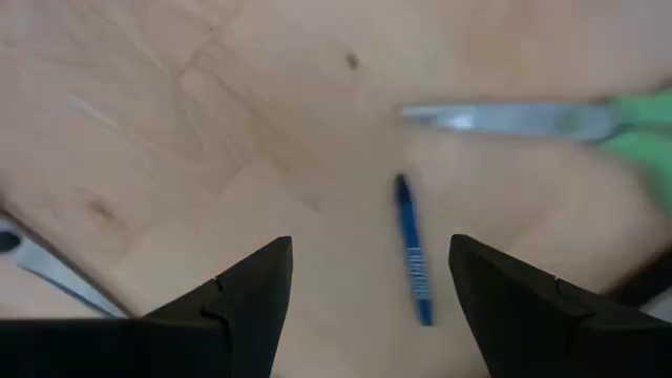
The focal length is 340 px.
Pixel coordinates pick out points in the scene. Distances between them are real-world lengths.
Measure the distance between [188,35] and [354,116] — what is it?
7.4 cm

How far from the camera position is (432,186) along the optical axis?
16.2 cm

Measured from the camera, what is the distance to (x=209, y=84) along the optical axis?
0.139 m

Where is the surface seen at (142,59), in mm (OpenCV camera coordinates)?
(-78, -53, 134)

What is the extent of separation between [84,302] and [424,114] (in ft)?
0.617

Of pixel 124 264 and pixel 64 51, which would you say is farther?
pixel 124 264

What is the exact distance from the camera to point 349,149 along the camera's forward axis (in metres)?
0.153

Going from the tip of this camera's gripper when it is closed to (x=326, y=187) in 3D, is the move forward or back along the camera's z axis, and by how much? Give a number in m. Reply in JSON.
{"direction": "forward", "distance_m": 0.049}

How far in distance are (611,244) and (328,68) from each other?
0.176m

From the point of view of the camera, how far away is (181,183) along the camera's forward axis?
0.152 metres

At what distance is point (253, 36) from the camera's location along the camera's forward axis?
0.135m

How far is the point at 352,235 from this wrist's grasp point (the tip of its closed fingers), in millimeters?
58

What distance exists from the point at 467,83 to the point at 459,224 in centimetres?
6.7

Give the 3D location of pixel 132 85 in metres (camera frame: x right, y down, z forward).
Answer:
(-0.083, -0.043, 0.137)

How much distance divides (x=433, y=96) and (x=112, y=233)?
15.9 cm

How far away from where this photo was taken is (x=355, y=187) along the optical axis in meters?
0.159

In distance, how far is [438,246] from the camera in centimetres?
17.3

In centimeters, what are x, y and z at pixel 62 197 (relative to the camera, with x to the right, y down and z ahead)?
(-12.2, 0.3, 15.0)

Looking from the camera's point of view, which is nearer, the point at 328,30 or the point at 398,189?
the point at 328,30

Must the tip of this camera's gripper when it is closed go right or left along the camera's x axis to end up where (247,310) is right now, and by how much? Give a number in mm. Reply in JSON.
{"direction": "left", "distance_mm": 29}

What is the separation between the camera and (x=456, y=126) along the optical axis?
153 millimetres

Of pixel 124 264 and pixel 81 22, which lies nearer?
pixel 81 22

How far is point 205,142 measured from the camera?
0.147 m

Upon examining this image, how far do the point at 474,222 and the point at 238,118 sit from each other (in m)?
0.123

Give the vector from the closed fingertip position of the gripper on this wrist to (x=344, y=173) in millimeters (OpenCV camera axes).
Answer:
(-7, -26, 48)
